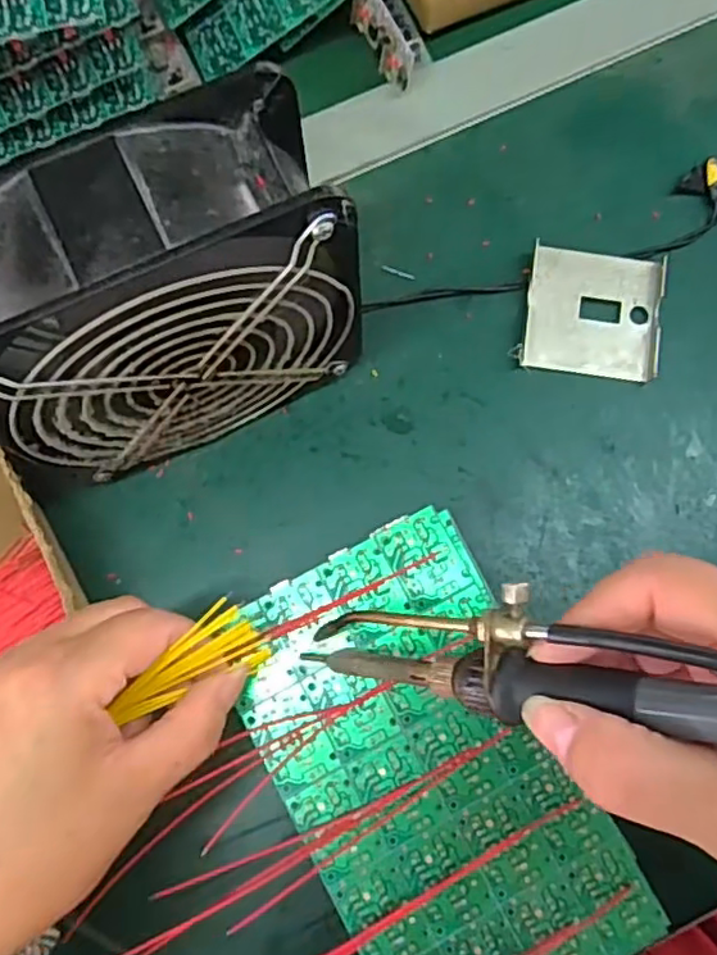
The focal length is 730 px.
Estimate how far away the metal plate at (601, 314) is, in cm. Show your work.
Edge pixels: (525, 306), (660, 322)
Actual size ≈ 6.9 cm
Size in the image = √((660 − 525)² + (322 − 306)²) = 136 px
Distance from the camera = focal length × actual size / size in the image = 730 × 6.9 / 136 = 37.0 cm
